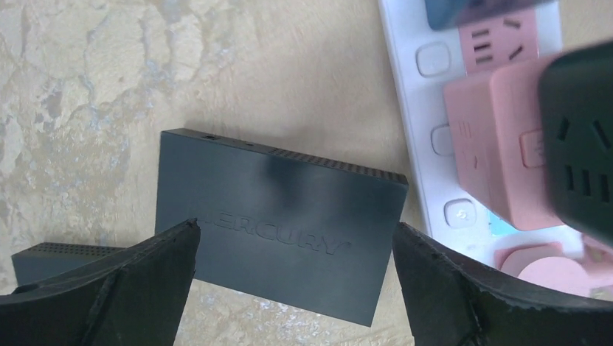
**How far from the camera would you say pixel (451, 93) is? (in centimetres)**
The camera is 14.6 centimetres from pixel (451, 93).

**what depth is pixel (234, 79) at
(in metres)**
Pixel (234, 79) sits about 0.213 metres away.

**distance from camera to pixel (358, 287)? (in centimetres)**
20.0 centimetres from the camera.

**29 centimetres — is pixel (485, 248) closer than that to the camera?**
yes

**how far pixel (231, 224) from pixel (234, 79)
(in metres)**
It's about 0.096 metres.

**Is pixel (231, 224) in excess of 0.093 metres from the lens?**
yes

